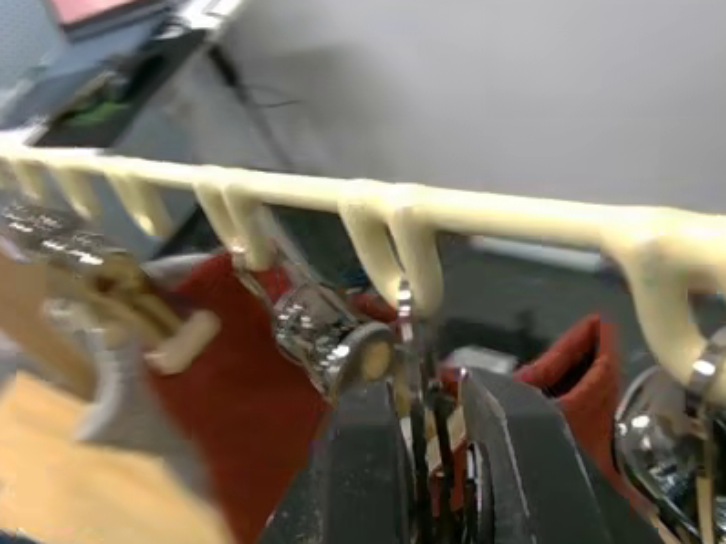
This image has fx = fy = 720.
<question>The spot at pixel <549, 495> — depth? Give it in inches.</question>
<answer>2.6 in</answer>
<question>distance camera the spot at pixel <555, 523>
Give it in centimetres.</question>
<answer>6.4 cm</answer>
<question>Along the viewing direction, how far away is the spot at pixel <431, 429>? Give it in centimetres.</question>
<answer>9.3 cm</answer>
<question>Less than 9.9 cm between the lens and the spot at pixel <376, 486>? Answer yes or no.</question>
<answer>yes</answer>
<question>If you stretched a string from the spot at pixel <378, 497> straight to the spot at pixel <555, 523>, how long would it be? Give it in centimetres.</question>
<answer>1.7 cm</answer>
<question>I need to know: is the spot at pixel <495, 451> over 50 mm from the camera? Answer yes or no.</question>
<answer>yes</answer>
